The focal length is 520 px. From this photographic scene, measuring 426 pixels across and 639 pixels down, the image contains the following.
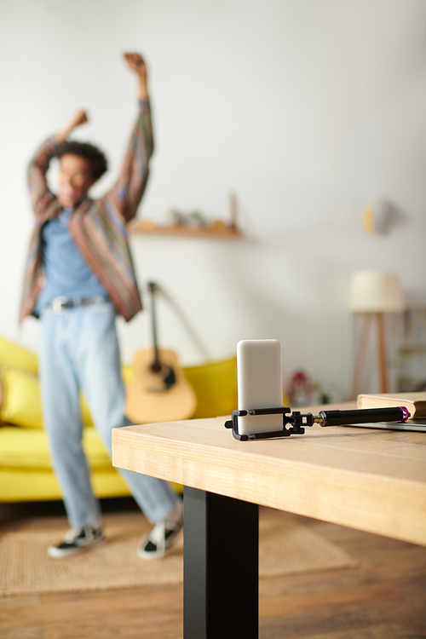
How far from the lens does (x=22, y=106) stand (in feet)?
9.07

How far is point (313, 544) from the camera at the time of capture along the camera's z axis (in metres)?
1.78

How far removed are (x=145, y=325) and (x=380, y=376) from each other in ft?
5.06

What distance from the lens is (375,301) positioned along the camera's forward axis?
10.1 ft

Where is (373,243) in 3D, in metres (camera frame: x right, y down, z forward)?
(1.07, -0.51, 3.50)

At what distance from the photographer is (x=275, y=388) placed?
0.56 meters

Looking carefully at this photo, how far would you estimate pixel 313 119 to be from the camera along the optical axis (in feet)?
10.9

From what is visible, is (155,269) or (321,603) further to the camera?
(155,269)

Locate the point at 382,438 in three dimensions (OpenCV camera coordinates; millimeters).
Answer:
(182, 128, 564)

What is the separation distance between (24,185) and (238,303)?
134 centimetres

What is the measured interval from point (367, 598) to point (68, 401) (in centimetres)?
115

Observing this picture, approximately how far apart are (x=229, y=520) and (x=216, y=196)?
2.67m

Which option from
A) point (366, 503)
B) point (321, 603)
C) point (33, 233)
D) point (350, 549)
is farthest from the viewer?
point (33, 233)

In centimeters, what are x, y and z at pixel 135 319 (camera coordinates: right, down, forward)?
(-42, 0, 287)

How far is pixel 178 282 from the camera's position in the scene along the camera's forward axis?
296 centimetres

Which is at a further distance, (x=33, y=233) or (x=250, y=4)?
(x=250, y=4)

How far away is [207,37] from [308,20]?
27.0 inches

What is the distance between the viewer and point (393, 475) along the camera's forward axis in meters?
0.37

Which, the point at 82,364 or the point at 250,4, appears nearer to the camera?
the point at 82,364

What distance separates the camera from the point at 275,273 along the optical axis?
10.5 ft

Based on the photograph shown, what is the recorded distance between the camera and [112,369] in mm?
1861

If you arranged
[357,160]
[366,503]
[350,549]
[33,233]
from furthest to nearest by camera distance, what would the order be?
[357,160]
[33,233]
[350,549]
[366,503]

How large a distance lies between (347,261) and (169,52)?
1.65 m
